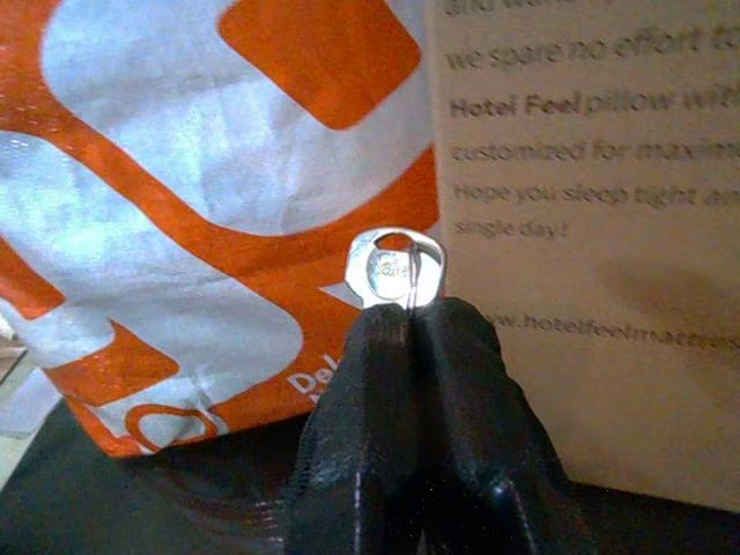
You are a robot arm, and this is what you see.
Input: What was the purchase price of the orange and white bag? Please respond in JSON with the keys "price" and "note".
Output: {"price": null, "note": "The price cannot be determined from the photo."}
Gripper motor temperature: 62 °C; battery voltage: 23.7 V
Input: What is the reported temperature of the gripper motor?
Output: 62 °C
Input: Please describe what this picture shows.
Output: Two black gripper fingers hold a small silver key in front of an orange and white bag and a brown surface printed with text about a Hotel Feel pillow.
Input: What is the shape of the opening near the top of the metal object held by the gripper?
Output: A rounded, elongated slot
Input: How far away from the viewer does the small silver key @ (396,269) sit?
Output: 101 millimetres
